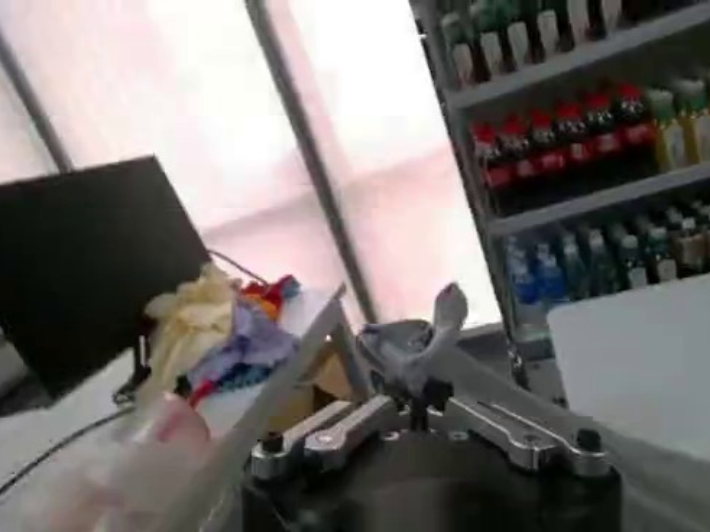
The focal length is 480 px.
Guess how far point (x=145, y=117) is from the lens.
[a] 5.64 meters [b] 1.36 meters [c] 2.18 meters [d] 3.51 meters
[c] 2.18 meters

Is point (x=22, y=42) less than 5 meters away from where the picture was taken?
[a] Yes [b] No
[a] Yes

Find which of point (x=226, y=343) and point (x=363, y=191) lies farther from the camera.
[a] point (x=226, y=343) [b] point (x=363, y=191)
[b] point (x=363, y=191)

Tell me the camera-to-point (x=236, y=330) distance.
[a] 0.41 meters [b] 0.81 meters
[b] 0.81 meters

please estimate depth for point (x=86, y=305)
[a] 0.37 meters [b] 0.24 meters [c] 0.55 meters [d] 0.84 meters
[d] 0.84 meters

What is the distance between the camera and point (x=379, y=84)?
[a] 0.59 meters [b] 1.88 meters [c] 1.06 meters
[b] 1.88 meters

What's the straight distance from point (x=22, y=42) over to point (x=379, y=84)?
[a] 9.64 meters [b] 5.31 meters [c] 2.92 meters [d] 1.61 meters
[d] 1.61 meters

